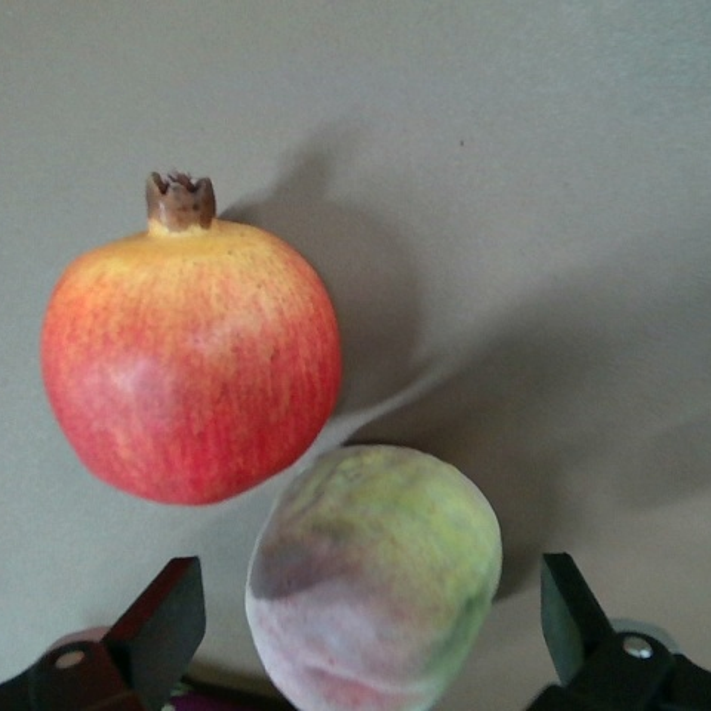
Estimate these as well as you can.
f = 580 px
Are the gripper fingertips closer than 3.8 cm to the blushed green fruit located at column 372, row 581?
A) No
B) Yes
B) Yes
